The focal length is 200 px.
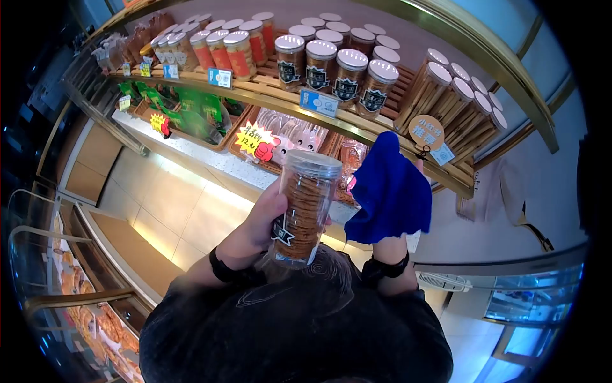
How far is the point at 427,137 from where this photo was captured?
0.37 meters

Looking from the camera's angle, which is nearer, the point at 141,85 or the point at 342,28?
the point at 342,28

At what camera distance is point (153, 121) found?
31.37 inches

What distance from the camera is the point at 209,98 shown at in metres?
0.69

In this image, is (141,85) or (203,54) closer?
(203,54)

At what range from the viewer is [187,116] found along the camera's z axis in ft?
2.28

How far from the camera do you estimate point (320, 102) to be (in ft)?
1.39

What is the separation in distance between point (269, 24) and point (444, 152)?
0.57m

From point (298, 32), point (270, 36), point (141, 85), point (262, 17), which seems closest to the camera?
point (298, 32)

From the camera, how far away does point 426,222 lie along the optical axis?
20.5 centimetres

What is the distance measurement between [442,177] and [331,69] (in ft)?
1.32

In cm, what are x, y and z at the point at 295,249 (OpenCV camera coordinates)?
(0.1, 7.7, 23.8)

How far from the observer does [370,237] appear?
267 millimetres

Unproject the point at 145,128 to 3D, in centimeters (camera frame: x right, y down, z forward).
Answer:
(-96.5, -37.9, 95.5)

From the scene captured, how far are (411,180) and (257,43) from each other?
50.1 centimetres

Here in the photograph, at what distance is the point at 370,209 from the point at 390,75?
10.92 inches

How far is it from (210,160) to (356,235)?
76.3cm

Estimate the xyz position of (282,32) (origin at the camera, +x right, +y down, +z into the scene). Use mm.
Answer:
(-37, -463, 451)

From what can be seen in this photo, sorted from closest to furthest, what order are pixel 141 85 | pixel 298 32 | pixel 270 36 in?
pixel 298 32 < pixel 270 36 < pixel 141 85

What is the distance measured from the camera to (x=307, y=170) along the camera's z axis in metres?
0.21

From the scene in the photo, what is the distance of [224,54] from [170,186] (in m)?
1.71

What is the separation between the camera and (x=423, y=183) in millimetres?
224

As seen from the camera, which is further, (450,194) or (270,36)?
(450,194)
